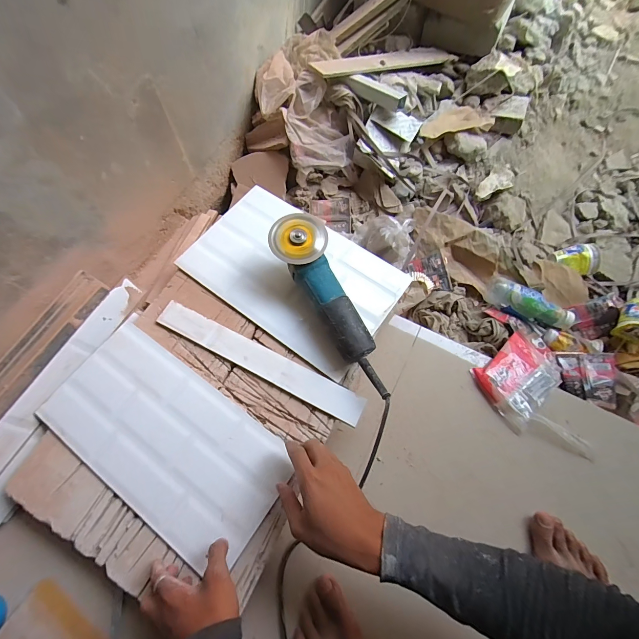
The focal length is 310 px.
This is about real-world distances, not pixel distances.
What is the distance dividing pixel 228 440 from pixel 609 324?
31.84 inches

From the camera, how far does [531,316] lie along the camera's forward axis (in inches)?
26.90

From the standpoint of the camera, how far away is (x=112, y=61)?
467 mm

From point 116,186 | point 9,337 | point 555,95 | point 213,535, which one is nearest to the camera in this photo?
point 213,535

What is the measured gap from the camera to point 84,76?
44.6 cm

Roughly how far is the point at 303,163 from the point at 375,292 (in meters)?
0.372

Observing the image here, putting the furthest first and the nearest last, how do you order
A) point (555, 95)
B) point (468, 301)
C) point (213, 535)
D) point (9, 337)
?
point (555, 95) > point (468, 301) > point (9, 337) > point (213, 535)

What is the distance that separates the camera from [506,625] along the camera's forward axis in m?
0.297

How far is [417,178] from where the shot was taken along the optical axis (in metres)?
0.785

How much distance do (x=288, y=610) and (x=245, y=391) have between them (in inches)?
12.85

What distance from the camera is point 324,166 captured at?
2.459ft

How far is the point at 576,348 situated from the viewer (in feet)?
2.194

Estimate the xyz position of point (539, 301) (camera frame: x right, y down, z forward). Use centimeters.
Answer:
(46.5, -3.7, 66.3)

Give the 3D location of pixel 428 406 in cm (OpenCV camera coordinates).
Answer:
(20.6, 16.5, 59.4)

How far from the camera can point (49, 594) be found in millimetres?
454

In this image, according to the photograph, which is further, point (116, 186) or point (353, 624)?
point (116, 186)

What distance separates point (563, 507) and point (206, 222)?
887 millimetres

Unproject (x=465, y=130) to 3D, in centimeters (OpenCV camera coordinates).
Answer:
(34.5, -44.9, 74.4)

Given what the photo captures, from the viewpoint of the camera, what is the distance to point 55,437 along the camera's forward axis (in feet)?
1.605

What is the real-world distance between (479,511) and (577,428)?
0.796 feet

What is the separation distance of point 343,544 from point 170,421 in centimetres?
32.2

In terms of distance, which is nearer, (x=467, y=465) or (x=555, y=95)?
(x=467, y=465)

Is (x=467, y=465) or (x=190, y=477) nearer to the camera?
(x=190, y=477)
